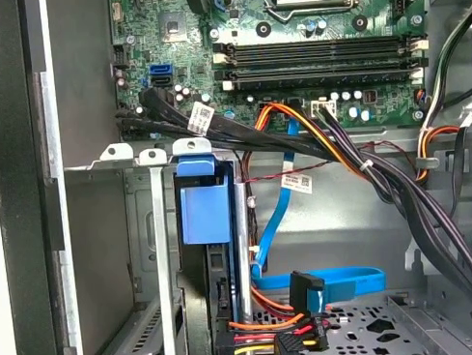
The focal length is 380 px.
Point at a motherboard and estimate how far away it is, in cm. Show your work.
Pixel: (236, 39)
Endpoints: (113, 47), (427, 47)
Size in pixels = 427 - 113 = 314 px
Real size ≈ 24.1 cm
Depth = focal length × real size / size in pixels = 380 × 24.1 / 314 = 29.2 cm
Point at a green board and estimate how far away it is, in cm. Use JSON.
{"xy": [138, 26], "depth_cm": 30.6}
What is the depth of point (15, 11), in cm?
15.3
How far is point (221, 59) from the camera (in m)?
0.29
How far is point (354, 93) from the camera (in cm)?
29.5
